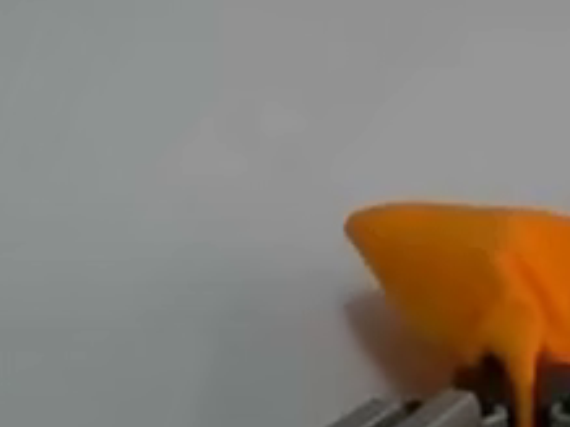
**Question:** distance camera the surface at (35, 40)
Report lengths in cm. Round it.
**Answer:** It's 39 centimeters away.

**Question:** For the surface at (217, 89) and the surface at (162, 212), how much farther from the camera is the first? Report lengths in cm. Round it.
**Answer:** About 6 centimeters further away.

**Question:** Tell me the distance from the viewpoint to the surface at (183, 217). Report lengths in cm. Round it.
**Answer:** I'd estimate 32 centimeters.

**Question:** Compute the depth of the surface at (32, 108) in camera coordinates. Report lengths in cm. Round it.
**Answer:** 36 centimeters, roughly.

**Question:** Is the surface at (269, 256) more distant from the camera than 21 centimeters? True or false?
**Answer:** true

**Question:** Range to the surface at (136, 74)? Report lengths in cm. Round it.
**Answer:** 38 centimeters, roughly.

